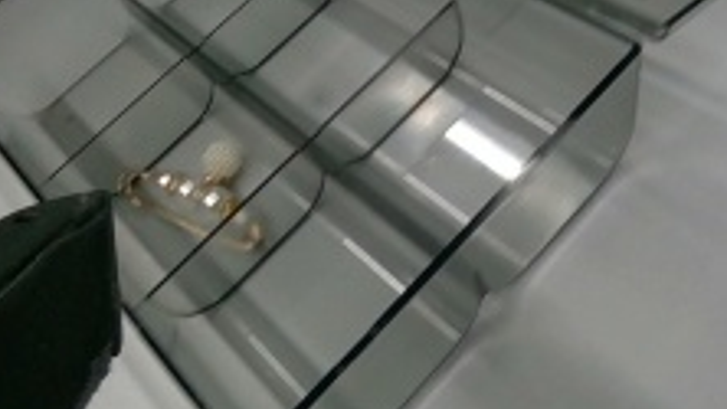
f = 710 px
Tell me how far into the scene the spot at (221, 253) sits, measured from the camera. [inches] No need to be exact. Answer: About 9in
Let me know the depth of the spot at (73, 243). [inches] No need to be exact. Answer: About 3in
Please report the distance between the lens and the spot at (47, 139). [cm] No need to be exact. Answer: About 26cm
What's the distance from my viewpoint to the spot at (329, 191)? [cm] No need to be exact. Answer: About 22cm
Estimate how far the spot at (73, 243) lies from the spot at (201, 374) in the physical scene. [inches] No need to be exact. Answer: About 5in
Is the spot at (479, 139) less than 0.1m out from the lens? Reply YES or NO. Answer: NO
